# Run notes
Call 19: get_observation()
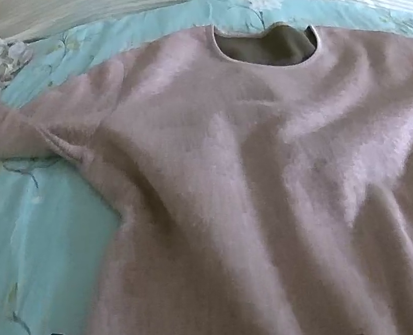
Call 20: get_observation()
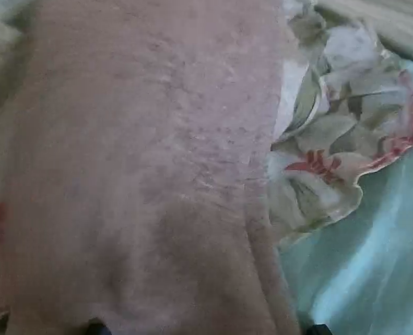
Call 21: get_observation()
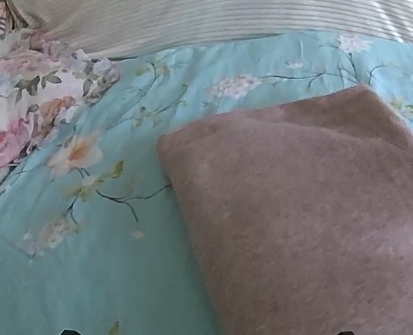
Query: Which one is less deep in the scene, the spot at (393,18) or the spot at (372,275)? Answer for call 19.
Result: The spot at (372,275)
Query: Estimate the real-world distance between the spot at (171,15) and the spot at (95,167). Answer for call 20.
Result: ~8.1 centimetres
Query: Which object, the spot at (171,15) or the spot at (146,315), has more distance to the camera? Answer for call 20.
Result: The spot at (171,15)
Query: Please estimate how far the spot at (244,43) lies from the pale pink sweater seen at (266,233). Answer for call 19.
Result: ~34.5 centimetres
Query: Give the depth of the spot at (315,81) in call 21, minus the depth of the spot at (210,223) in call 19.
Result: 28.8 centimetres
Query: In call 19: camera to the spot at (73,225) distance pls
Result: ~24.4 centimetres
